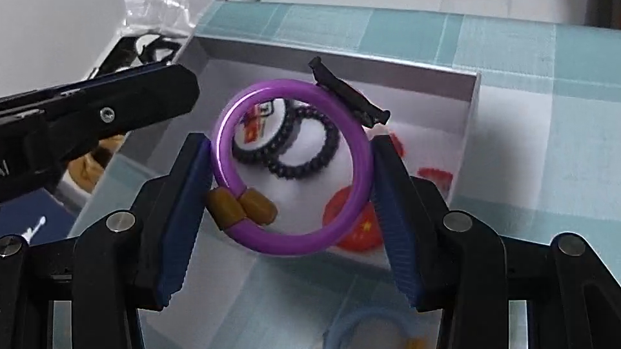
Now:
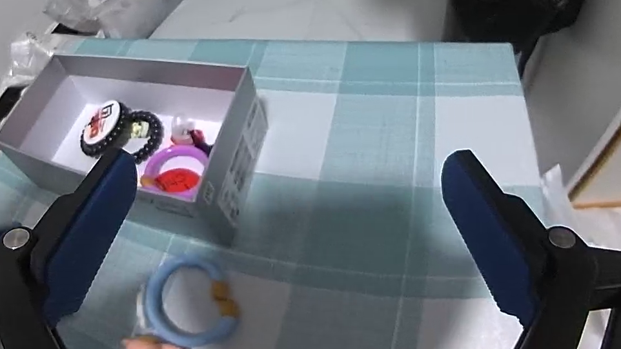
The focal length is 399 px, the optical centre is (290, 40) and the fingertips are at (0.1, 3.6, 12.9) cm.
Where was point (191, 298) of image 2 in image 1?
out of view
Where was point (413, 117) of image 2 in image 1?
out of view
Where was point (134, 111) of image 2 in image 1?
[301, 107]
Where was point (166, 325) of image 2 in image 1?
out of view
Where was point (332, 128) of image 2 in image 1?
[550, 140]
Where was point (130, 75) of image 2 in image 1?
[296, 64]
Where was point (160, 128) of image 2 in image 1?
[335, 131]
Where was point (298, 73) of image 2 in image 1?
[503, 63]
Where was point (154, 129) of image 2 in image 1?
[329, 132]
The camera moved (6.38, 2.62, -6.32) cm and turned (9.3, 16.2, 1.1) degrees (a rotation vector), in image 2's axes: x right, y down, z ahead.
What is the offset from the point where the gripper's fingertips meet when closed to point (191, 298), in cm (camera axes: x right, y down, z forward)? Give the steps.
In image 1: out of view, so can't triangulate
Depth ≈ 19.1 cm
Right of the camera ≈ -5.7 cm
Down from the camera ≈ 15.0 cm
Offset = (right, down, depth) - fingertips = (-5.7, 15.0, 19.1) - (0.1, 3.6, 12.9) = (-5.8, 11.4, 6.2) cm
Between the fingers? no
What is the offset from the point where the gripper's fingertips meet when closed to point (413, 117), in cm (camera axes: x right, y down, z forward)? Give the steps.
In image 1: out of view, so can't triangulate
Depth ≈ 26.5 cm
Right of the camera ≈ 8.5 cm
Down from the camera ≈ 5.4 cm
Offset = (right, down, depth) - fingertips = (8.5, 5.4, 26.5) - (0.1, 3.6, 12.9) = (8.4, 1.8, 13.6) cm
Between the fingers? no
